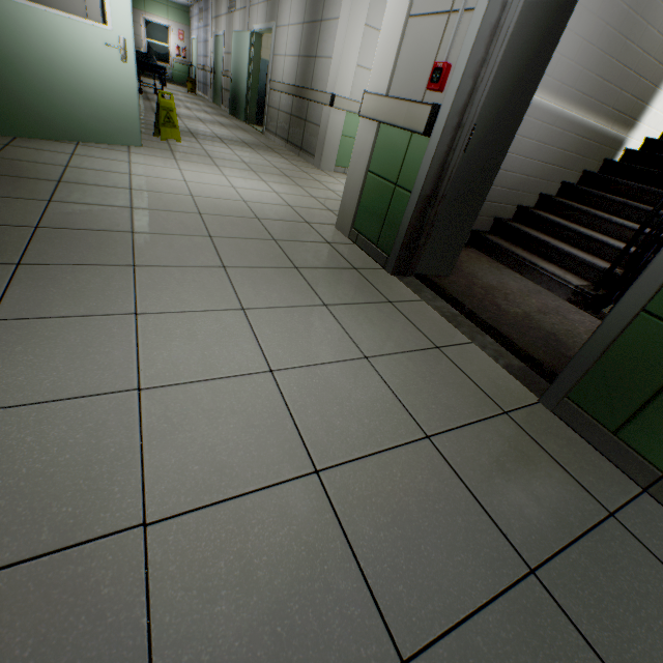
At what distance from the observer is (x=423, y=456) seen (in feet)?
4.12

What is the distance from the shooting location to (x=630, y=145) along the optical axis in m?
4.29

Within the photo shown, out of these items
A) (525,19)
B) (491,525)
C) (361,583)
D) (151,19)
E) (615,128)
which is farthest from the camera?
(151,19)

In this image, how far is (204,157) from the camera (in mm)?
4652

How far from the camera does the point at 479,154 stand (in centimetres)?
233

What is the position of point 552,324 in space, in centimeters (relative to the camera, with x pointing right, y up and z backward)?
(172, 5, -258)

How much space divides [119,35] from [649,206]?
6.01 metres

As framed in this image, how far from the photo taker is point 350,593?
0.85 metres

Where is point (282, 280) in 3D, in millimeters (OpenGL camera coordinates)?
(-322, 335, -2168)

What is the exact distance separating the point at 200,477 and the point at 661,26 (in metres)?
5.68

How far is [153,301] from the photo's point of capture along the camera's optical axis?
1.66 metres

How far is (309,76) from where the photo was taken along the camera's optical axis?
20.1 ft

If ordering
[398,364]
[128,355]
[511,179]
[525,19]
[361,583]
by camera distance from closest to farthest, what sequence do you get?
[361,583] → [128,355] → [398,364] → [525,19] → [511,179]

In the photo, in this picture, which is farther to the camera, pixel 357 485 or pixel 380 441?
pixel 380 441

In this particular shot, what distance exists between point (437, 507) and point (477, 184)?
7.47 ft

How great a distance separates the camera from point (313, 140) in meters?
6.20

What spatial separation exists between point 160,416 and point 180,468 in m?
0.22

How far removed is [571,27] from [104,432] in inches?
180

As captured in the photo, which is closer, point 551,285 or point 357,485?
point 357,485

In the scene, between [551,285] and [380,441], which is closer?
[380,441]

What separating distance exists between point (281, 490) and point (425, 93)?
2543 millimetres

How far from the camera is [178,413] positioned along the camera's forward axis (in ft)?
3.82

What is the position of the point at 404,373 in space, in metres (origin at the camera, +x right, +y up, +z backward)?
(0.36, -0.21, -1.65)
